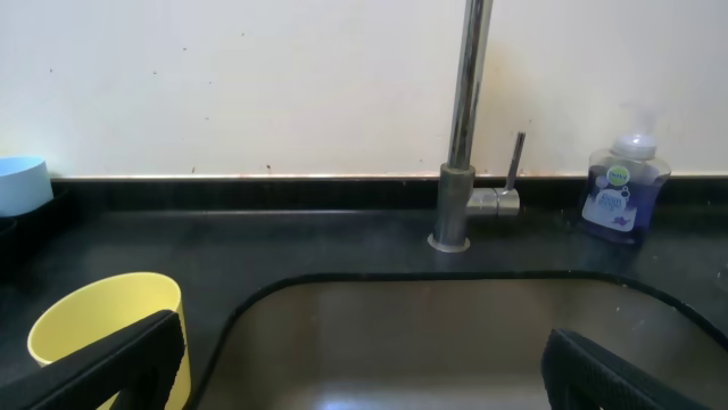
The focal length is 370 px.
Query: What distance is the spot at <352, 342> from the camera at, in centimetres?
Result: 42
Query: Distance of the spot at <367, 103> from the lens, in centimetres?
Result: 46
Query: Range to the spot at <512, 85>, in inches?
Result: 18
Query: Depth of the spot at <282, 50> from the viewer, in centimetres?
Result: 43
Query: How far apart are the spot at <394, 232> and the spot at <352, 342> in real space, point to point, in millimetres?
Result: 138
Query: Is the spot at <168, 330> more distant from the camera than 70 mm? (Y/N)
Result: Y.
